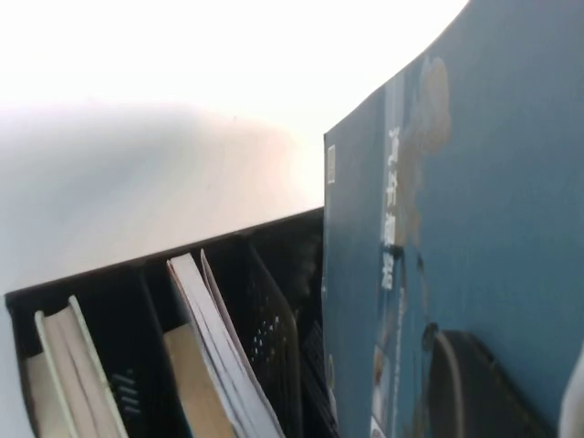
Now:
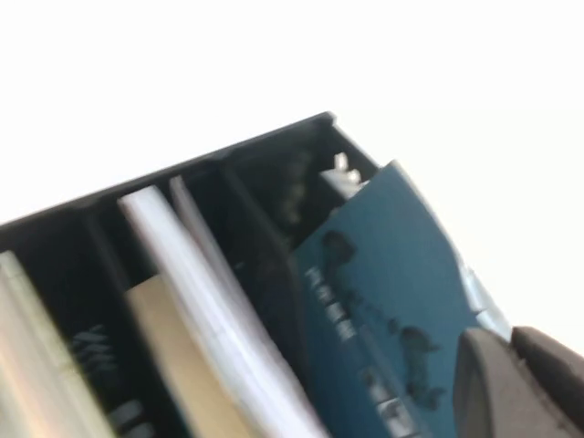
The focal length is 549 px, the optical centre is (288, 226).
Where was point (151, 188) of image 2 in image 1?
[186, 255]
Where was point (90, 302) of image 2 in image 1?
[130, 346]
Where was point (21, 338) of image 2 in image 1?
[79, 360]
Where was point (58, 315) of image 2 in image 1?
[103, 355]
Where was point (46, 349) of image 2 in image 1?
[97, 369]
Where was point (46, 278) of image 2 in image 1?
[100, 321]
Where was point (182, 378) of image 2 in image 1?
[197, 408]
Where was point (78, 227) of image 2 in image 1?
[129, 281]
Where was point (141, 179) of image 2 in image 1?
[180, 248]
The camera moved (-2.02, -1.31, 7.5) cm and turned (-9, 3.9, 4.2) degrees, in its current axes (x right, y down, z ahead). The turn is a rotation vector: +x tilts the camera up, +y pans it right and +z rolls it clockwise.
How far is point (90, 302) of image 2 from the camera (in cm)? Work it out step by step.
Match in image 1: (130, 346)
Lens distortion: small
Without the rotation = (130, 346) rotated by (9, -3.9, -4.2) degrees = (99, 272)
Parallax in y = 272 − 302 = -30 px
Pixels from centre = 272 − 226 = 46 px
Depth = (focal length × move down − pixels from centre × move ahead) ÷ parallax = (549 × (-1.31) − 46 × 7.5) ÷ (-30) = (-719.19 − 345) ÷ (-30) = -1064.19 ÷ (-30) = 35.5 cm
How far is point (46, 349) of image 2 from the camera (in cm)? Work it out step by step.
Match in image 1: (97, 369)
Lens distortion: small
Without the rotation = (97, 369) rotated by (9, -3.9, -4.2) degrees = (68, 297)
Parallax in y = 297 − 349 = -52 px
Pixels from centre = 297 − 226 = 71 px
Depth = (focal length × move down − pixels from centre × move ahead) ÷ parallax = (549 × (-1.31) − 71 × 7.5) ÷ (-52) = (-719.19 − 532.5) ÷ (-52) = -1251.69 ÷ (-52) = 24.1 cm
